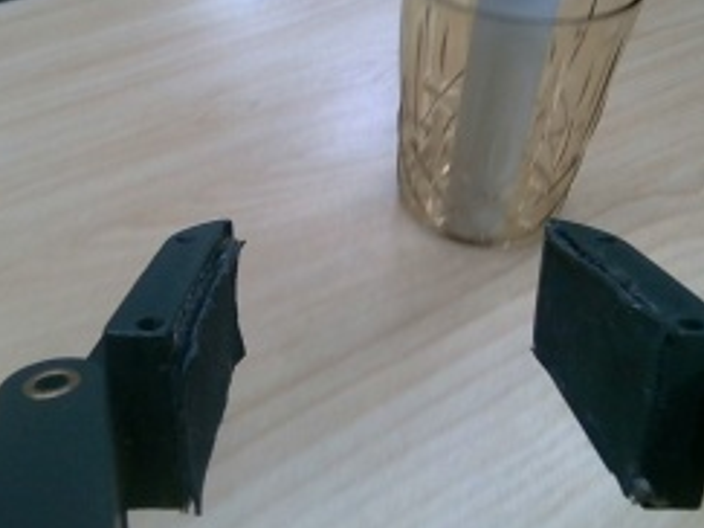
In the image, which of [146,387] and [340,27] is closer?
[146,387]

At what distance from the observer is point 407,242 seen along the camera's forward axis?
25.9 cm

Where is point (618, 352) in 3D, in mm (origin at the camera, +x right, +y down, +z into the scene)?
(33, 11, 81)

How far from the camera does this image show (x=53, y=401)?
6.2 centimetres

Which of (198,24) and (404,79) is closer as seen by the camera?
(404,79)

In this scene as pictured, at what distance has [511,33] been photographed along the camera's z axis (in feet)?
0.61

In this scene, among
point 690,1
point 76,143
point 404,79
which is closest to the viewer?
point 404,79

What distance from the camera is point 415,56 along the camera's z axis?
21.2cm

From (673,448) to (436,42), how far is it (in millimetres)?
156

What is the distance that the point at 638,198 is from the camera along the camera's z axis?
0.28m

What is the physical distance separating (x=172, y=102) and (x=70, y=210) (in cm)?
8.4

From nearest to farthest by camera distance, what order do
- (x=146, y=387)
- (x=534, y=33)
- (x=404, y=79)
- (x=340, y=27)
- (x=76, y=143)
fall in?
(x=146, y=387), (x=534, y=33), (x=404, y=79), (x=76, y=143), (x=340, y=27)

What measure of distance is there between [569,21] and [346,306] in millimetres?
121

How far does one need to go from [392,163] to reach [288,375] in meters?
0.12

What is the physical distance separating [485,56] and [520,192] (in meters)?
0.06

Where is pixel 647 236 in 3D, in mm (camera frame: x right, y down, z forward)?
(121, -12, 264)

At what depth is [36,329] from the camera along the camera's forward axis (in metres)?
0.23

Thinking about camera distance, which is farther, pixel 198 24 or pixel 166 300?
pixel 198 24

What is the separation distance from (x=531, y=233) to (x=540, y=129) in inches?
2.36

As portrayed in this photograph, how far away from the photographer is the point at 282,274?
0.25 metres

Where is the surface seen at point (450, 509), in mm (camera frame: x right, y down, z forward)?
(29, 72, 190)

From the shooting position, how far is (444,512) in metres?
0.19

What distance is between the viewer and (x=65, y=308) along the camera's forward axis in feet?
0.77
